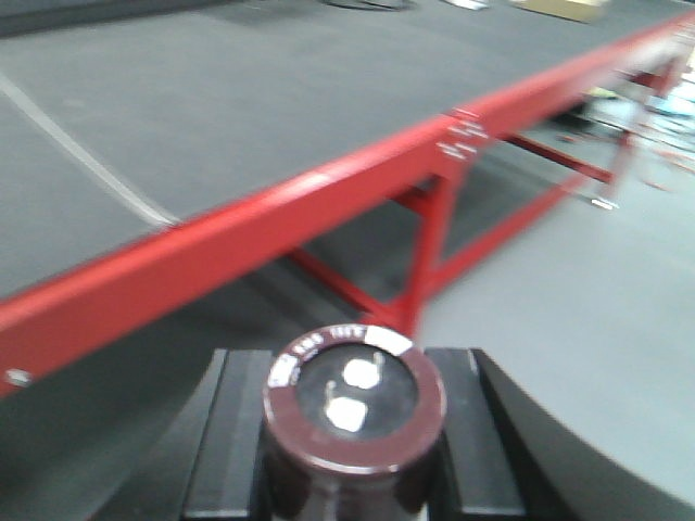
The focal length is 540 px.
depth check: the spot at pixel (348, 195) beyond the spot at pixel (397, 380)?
Yes.

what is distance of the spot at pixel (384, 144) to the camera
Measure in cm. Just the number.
90.0

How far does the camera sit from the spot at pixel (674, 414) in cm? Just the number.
133.1

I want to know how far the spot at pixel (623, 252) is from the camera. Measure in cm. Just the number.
186.2

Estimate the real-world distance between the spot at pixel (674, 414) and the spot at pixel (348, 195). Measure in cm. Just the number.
106.0

